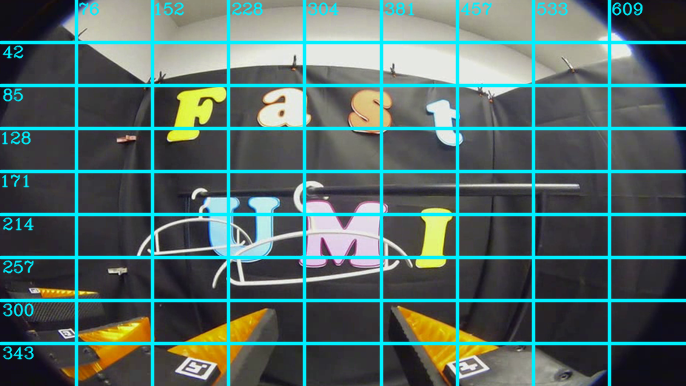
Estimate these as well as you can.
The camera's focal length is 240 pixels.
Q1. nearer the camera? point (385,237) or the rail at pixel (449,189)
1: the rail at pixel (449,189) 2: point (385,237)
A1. 1

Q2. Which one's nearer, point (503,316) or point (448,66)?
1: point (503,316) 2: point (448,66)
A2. 1

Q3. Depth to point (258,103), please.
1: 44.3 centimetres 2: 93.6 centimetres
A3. 2

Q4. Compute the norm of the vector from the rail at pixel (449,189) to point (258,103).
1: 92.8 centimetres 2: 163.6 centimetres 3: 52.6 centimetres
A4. 1

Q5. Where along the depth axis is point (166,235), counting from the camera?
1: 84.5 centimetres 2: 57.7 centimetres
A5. 1

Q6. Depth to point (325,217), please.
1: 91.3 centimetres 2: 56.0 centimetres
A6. 1

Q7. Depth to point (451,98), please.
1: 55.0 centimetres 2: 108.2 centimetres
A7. 2

